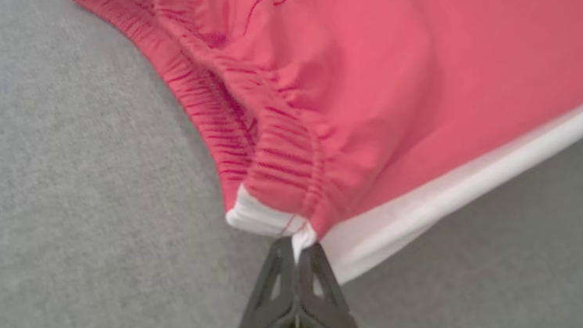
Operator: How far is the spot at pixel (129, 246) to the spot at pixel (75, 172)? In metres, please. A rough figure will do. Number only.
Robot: 0.04
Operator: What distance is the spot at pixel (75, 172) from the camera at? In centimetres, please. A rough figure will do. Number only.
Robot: 14
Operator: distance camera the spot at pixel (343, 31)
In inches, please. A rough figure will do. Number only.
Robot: 8
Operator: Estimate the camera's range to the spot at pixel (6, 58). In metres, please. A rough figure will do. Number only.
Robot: 0.17
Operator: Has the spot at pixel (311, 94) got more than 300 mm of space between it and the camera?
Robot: No.
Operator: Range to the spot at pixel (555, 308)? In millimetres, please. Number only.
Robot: 155
